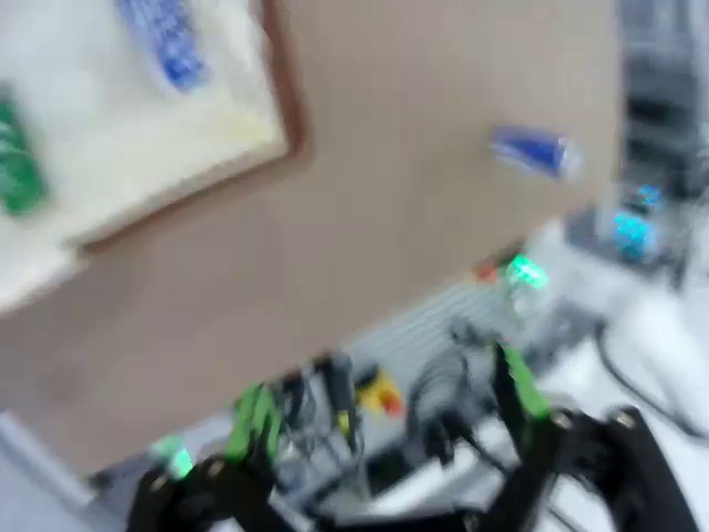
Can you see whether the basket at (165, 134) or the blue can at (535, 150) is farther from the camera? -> The blue can.
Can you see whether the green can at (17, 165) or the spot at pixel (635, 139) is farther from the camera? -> The spot at pixel (635, 139).
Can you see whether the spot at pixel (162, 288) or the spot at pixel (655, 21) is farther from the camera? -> The spot at pixel (655, 21).
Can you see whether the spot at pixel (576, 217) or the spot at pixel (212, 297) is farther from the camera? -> The spot at pixel (576, 217).
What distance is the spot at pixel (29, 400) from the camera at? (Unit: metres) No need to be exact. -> Approx. 0.37 metres.
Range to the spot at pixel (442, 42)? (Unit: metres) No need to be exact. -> Approx. 0.46 metres.
